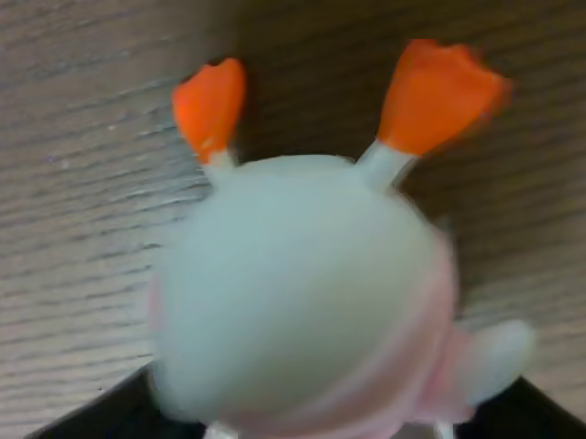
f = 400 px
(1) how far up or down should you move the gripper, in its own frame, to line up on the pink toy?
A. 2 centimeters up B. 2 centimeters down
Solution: A
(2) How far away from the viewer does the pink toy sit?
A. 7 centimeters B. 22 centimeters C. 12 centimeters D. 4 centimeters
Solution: A
